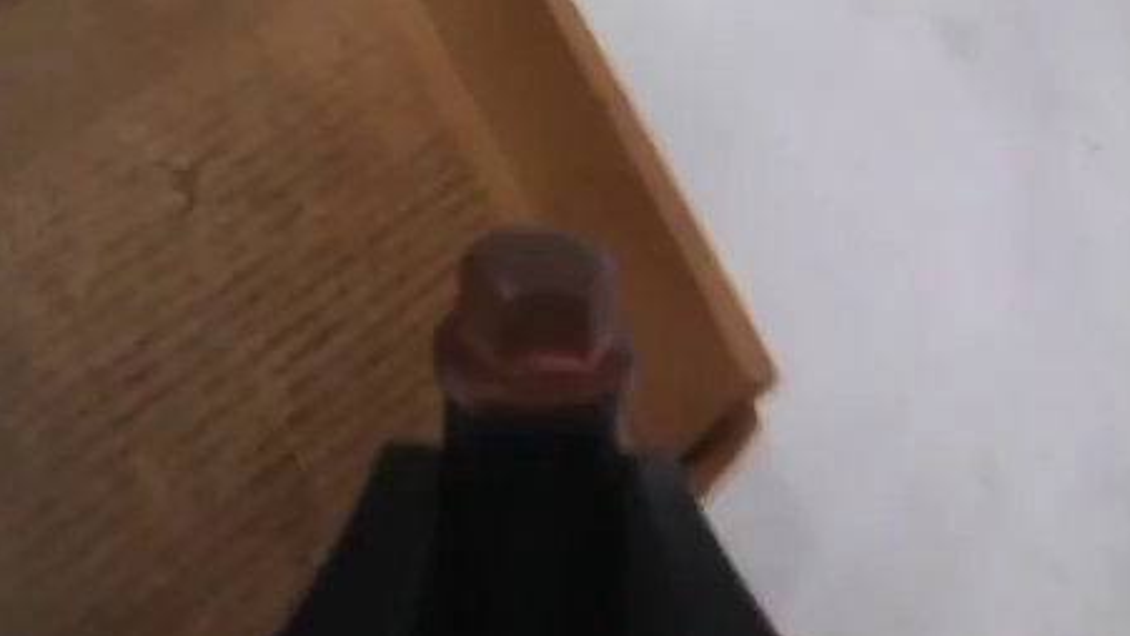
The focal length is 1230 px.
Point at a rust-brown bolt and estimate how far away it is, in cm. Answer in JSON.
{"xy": [532, 331], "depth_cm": 10.0}
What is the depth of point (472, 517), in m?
0.10
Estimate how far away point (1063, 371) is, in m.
0.24
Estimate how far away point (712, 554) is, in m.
0.10
